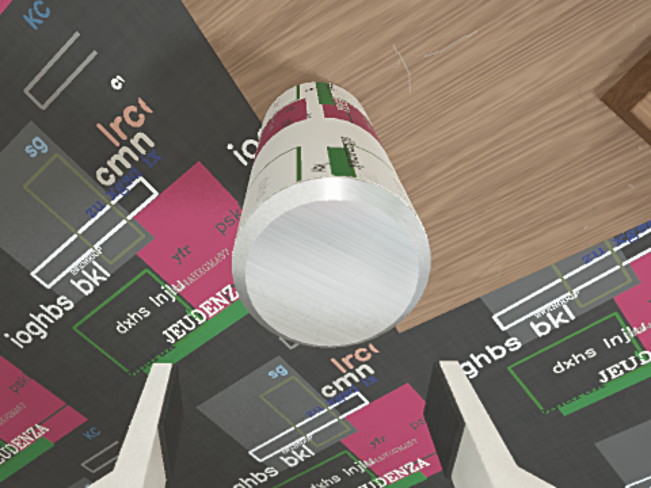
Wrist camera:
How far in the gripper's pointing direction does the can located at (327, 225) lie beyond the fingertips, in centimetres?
0.7 cm.
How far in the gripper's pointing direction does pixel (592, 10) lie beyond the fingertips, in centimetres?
13.5 cm.
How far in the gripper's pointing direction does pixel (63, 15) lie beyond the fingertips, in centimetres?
14.9 cm.
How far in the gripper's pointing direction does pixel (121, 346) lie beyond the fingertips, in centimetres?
14.5 cm.
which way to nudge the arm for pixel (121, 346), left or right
Left.
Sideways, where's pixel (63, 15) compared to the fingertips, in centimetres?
Left 10.4 cm.
